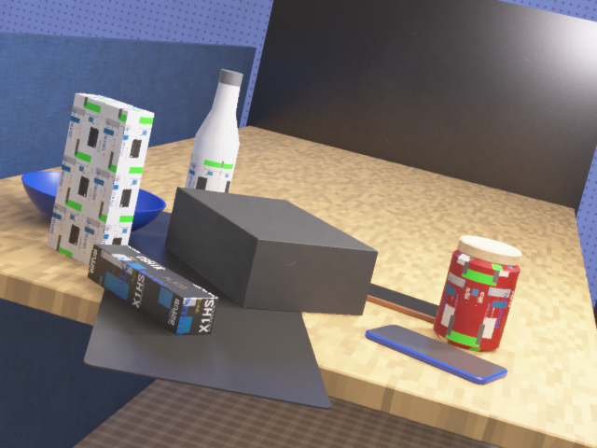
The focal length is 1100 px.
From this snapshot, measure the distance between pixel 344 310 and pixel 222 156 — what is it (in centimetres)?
30.2

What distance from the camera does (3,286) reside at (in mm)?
1162

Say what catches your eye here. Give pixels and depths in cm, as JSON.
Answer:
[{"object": "phone", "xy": [402, 302], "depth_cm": 139.2}]

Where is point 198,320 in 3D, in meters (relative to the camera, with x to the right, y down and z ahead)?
(-0.099, 0.096, 1.094)

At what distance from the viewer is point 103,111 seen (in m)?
1.23

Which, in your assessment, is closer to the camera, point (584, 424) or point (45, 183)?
point (584, 424)

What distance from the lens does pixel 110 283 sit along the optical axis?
3.842 ft

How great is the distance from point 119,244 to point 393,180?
4.434 ft

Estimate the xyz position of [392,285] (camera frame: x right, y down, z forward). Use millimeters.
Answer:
(128, 84, 1511)

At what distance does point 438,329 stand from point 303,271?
0.18m

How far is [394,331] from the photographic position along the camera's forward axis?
1.25 m

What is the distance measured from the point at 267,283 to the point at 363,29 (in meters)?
1.72

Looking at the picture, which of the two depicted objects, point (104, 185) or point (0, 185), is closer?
point (104, 185)

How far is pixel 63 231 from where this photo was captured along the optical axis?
4.187 feet

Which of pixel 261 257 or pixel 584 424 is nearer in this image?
pixel 584 424

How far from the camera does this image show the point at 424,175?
9.037 ft

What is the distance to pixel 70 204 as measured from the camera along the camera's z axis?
1269 millimetres

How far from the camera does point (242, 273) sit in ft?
4.05
